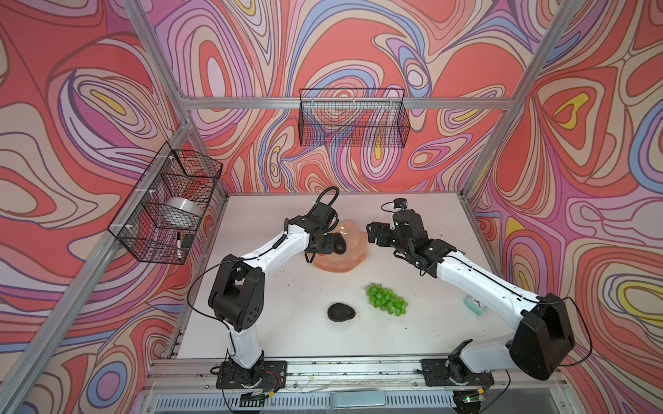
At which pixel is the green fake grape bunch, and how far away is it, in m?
(384, 299), 0.852 m
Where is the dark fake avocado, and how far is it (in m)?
(338, 312), 0.821 m
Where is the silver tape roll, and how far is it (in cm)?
(183, 204), 75.4 cm
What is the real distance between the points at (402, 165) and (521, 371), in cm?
87.8
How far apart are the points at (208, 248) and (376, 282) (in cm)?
72.0
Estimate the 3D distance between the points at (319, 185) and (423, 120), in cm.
53.8
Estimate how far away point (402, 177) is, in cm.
122.7
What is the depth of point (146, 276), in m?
0.764
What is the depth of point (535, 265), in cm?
83.7
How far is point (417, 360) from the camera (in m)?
0.790
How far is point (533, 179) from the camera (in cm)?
85.1
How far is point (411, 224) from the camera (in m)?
0.603
